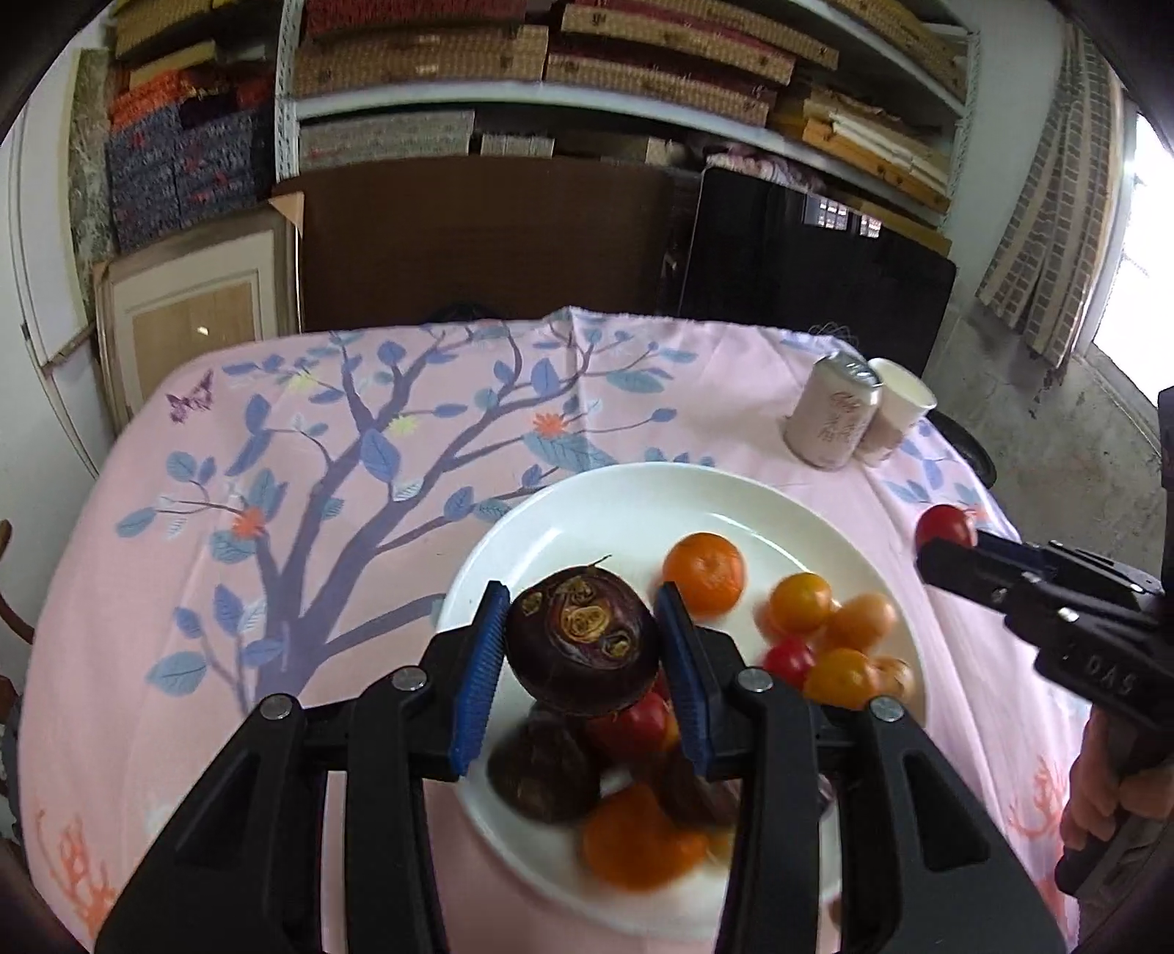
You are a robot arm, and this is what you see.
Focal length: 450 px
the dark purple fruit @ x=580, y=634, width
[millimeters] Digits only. 36
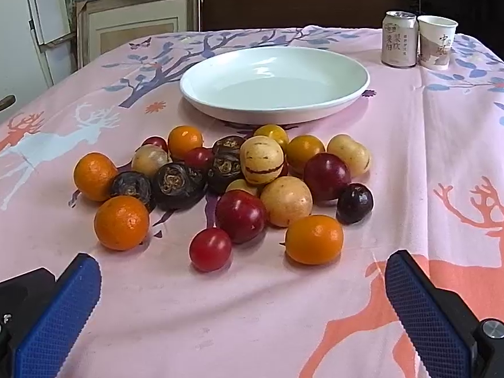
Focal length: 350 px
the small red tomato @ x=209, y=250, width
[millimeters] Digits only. 30
